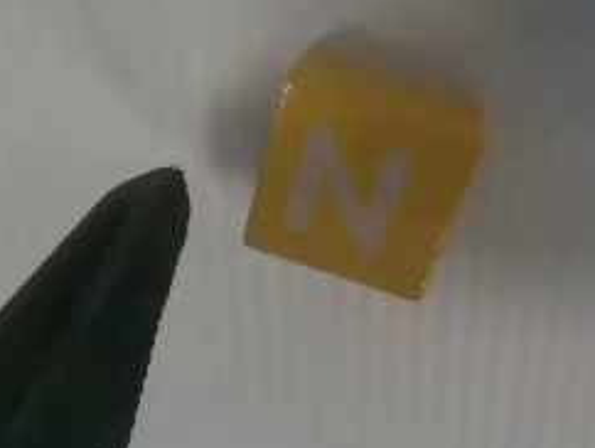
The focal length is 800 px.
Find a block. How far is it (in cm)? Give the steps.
Position in the image: (379, 139)
Edges: (272, 143), (460, 206)
Apparent size = √((460 − 272)² + (206 − 143)²) = 198 px
Physical size ≈ 2.8 cm
Distance from the camera = focal length × physical size ÷ apparent size = 800 × 2.8 ÷ 198 = 11.3 cm
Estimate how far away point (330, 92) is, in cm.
11.0
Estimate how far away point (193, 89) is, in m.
0.127
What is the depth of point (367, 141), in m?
0.111
